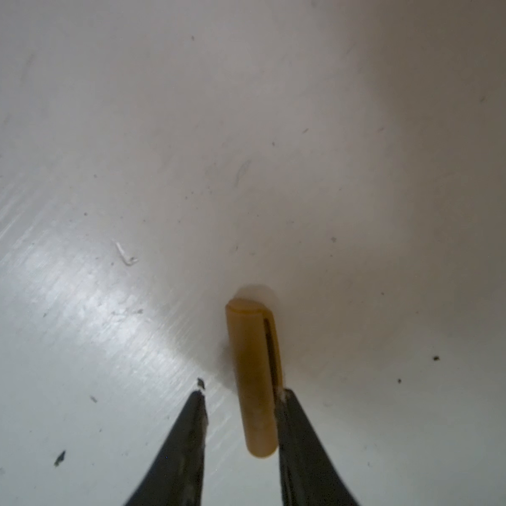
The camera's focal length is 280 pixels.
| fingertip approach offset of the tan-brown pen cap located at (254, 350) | 0.011 meters |
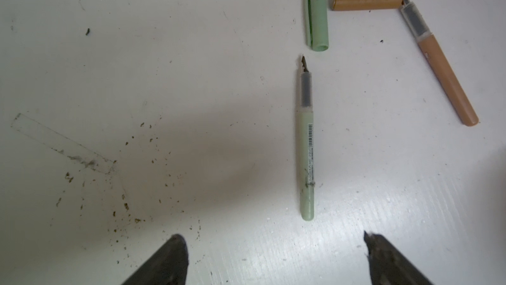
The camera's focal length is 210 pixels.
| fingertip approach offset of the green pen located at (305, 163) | 0.081 meters |
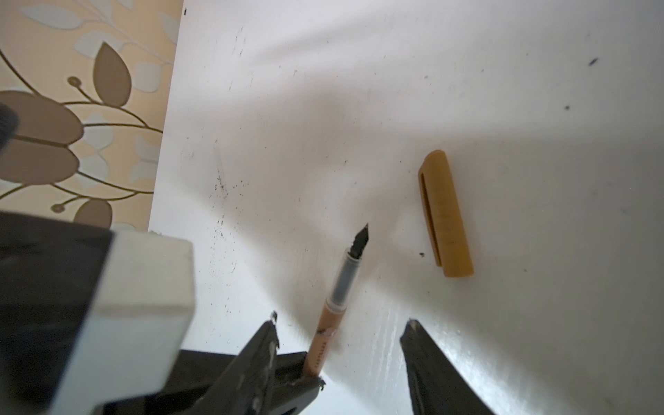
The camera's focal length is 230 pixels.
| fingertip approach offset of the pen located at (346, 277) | 0.031 meters |
